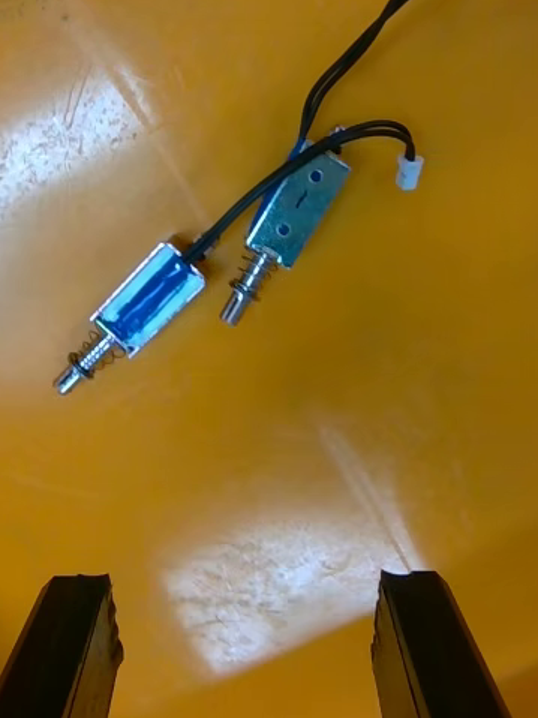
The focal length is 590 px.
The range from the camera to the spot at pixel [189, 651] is 21 centimetres.
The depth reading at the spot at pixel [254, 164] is 15 centimetres.
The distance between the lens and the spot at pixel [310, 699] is 22 centimetres.
